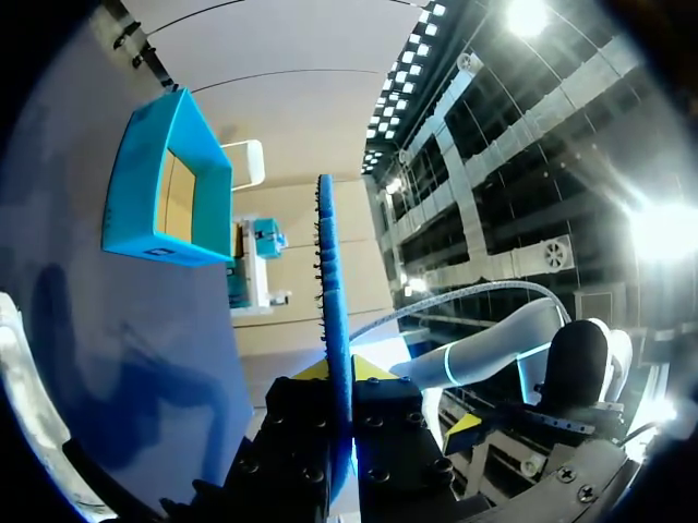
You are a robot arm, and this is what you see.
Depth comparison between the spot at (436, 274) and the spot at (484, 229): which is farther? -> spot at (436, 274)
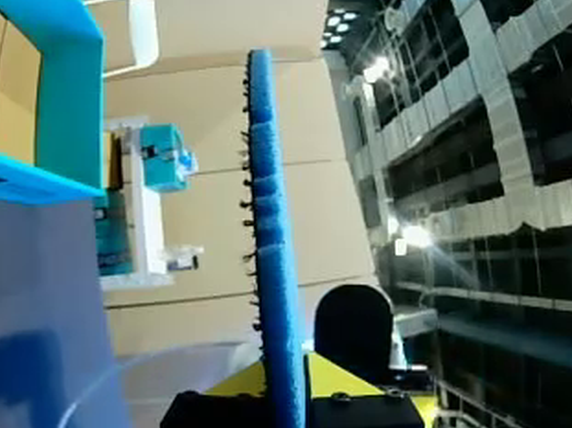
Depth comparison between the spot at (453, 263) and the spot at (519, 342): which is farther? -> spot at (453, 263)
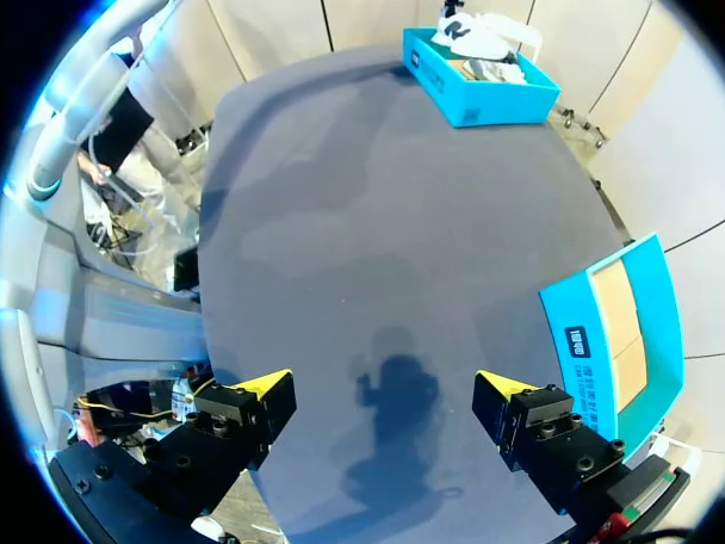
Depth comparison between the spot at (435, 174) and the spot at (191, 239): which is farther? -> spot at (191, 239)
